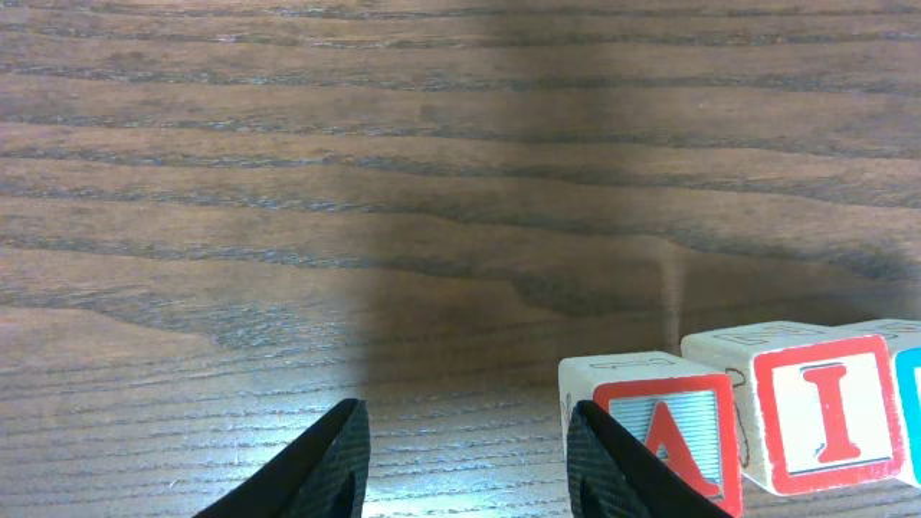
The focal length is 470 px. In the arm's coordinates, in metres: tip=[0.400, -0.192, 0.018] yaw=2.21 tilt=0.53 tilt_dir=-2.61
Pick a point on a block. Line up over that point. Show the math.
Block: at (664, 394)
Where the gripper would land: (454, 395)
Gap right in the image ≈ 0.042 m
Gap up in the image ≈ 0.006 m
Image right, in the arm's axes = (cos(yaw), sin(yaw)) = (cos(2.21), sin(2.21)) = (-0.597, 0.803)
Image up, in the arm's axes = (-sin(yaw), cos(yaw)) = (-0.803, -0.597)
Move = gap right · image right + gap up · image up = 0.042 · (-0.597, 0.803) + 0.006 · (-0.803, -0.597) = (-0.030, 0.030) m
New position = tip + move = (0.400, -0.192) + (-0.030, 0.030) = (0.370, -0.162) m
Length of the move = √((-0.030)² + 0.030²) = 0.042 m
Already lined up (within 0.02 m)? 0.042 ≥ 0.02, so no
